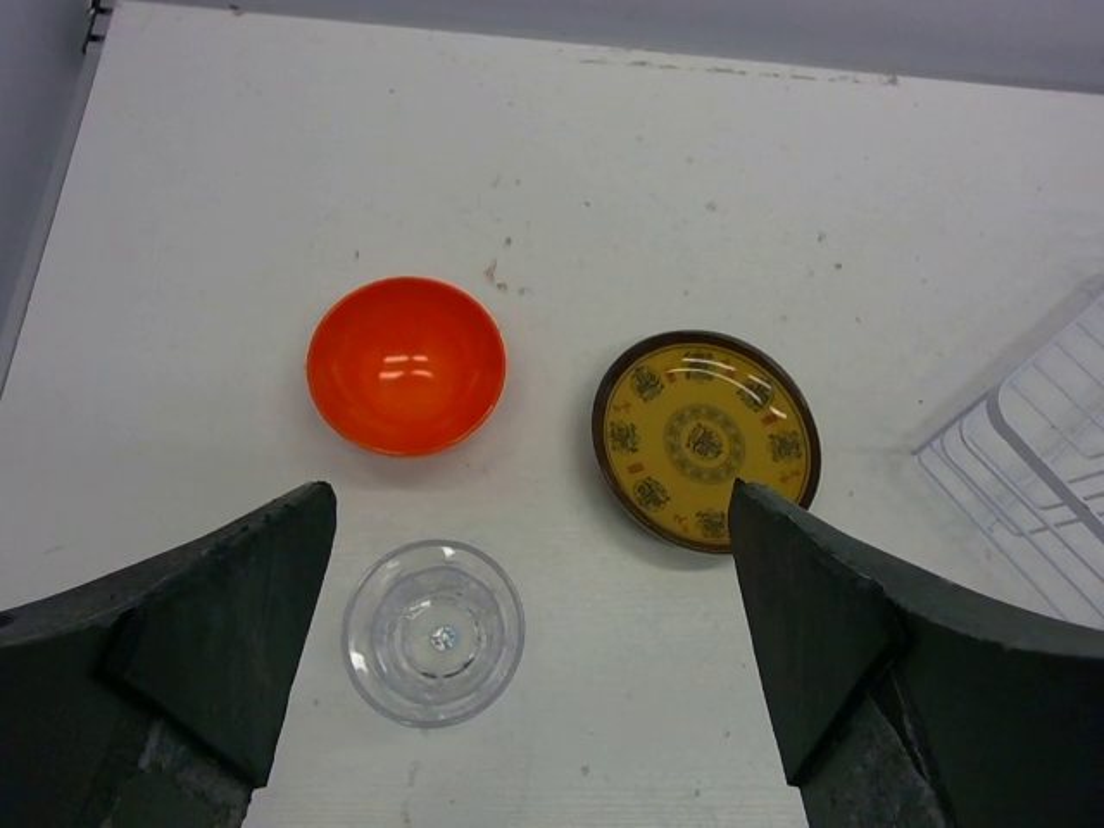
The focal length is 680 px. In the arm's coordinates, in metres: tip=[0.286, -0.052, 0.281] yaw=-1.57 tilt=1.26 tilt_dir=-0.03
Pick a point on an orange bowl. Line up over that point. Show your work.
Orange bowl: at (407, 354)
Going straight down, the gripper lands at: (490, 646)
Error right in the picture ≈ -0.060 m
Error up in the picture ≈ 0.168 m
Picture right, in the arm's axes = (cos(yaw), sin(yaw)) = (cos(-1.57), sin(-1.57)) = (0.001, -1.000)
Picture up, in the arm's axes = (-sin(yaw), cos(yaw)) = (1.000, 0.001)
Move = error right × picture right + error up × picture up = -0.060 × (0.001, -1.000) + 0.168 × (1.000, 0.001) = (0.168, 0.060) m
Target = tip + move = (0.286, -0.052) + (0.168, 0.060) = (0.454, 0.008) m
Distance to move = √(0.168² + 0.060²) = 0.178 m
Lined up before the move (within 0.02 m)? 0.178 ≥ 0.02, so no
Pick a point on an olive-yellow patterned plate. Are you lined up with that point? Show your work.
Olive-yellow patterned plate: at (699, 413)
Going straight down, the gripper lands at: (490, 646)
Error right in the picture ≈ 0.130 m
Error up in the picture ≈ 0.147 m
Picture right, in the arm's axes = (cos(yaw), sin(yaw)) = (cos(-1.57), sin(-1.57)) = (0.001, -1.000)
Picture up, in the arm's axes = (-sin(yaw), cos(yaw)) = (1.000, 0.001)
Move = error right × picture right + error up × picture up = 0.130 × (0.001, -1.000) + 0.147 × (1.000, 0.001) = (0.147, -0.130) m
Target = tip + move = (0.286, -0.052) + (0.147, -0.130) = (0.433, -0.182) m
Distance to move = √(0.147² + (-0.130)²) = 0.196 m
Lined up (within 0.02 m)? 0.196 ≥ 0.02, so no
